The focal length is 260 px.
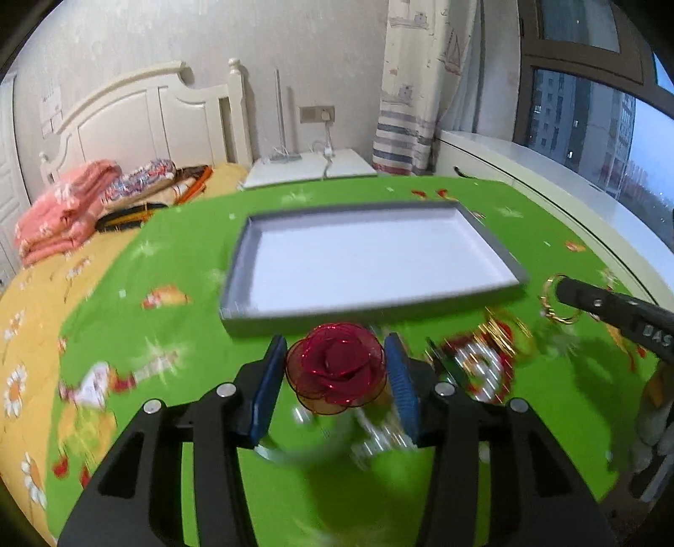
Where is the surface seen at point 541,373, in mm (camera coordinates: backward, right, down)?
(-163, 179, 85)

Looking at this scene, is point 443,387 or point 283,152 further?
point 283,152

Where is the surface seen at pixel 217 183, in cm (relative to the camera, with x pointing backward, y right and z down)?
(-97.5, -50.3, -39.9)

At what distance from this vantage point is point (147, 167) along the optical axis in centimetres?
81.9

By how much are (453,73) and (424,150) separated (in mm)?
315

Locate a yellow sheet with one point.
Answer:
(38, 295)

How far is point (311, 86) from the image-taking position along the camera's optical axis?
3.331 feet

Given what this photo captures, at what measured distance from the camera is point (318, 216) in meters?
0.325

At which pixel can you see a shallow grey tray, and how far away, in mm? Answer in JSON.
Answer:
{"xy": [371, 305], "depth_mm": 195}

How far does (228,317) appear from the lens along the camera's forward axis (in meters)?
0.184

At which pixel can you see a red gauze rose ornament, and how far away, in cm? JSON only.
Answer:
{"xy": [337, 370], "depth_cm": 10.0}

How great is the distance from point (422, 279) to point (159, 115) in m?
1.422

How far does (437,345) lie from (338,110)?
1.293 meters

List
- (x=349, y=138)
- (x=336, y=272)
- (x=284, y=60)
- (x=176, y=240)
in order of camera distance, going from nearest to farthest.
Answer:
(x=336, y=272), (x=176, y=240), (x=284, y=60), (x=349, y=138)

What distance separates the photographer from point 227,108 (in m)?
0.981

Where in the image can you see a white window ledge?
(548,177)

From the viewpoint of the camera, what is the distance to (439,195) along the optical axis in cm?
42.2

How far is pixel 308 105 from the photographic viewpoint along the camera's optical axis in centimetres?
108.1

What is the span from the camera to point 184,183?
899mm

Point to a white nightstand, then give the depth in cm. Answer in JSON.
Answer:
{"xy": [312, 166], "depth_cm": 102.3}

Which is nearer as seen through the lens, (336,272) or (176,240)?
(336,272)

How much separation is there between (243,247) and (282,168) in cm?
87.5
